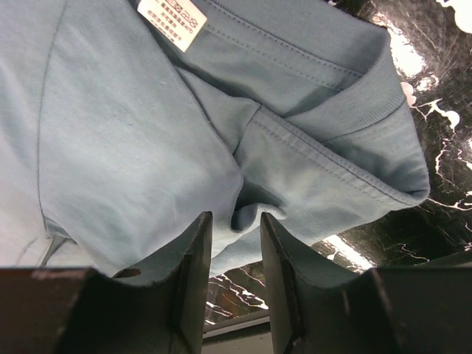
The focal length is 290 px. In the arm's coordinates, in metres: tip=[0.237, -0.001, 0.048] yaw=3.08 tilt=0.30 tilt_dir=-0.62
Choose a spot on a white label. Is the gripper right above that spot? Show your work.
White label: at (178, 18)
Where the gripper would land: (246, 187)
Error right in the image ≈ -0.031 m
Error up in the image ≈ 0.085 m
Image right, in the arm's axes = (cos(yaw), sin(yaw)) = (cos(3.08), sin(3.08)) = (-0.998, 0.062)
Image up, in the arm's axes = (-sin(yaw), cos(yaw)) = (-0.062, -0.998)
Move = error right × image right + error up × image up = -0.031 × (-0.998, 0.062) + 0.085 × (-0.062, -0.998) = (0.026, -0.087) m
New position = tip + move = (0.237, -0.001) + (0.026, -0.087) = (0.263, -0.088) m
Distance to move = √(0.026² + (-0.087)²) = 0.091 m
Lined up (within 0.02 m)? 0.091 ≥ 0.02, so no
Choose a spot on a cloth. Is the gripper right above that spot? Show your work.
Cloth: at (131, 134)
Where the gripper would land: (246, 187)
Error right in the image ≈ -0.071 m
Error up in the image ≈ 0.022 m
Image right, in the arm's axes = (cos(yaw), sin(yaw)) = (cos(3.08), sin(3.08)) = (-0.998, 0.062)
Image up, in the arm's axes = (-sin(yaw), cos(yaw)) = (-0.062, -0.998)
Move = error right × image right + error up × image up = -0.071 × (-0.998, 0.062) + 0.022 × (-0.062, -0.998) = (0.069, -0.026) m
New position = tip + move = (0.237, -0.001) + (0.069, -0.026) = (0.306, -0.027) m
Distance to move = √(0.069² + (-0.026)²) = 0.074 m
Lined up (within 0.02 m)? 0.074 ≥ 0.02, so no
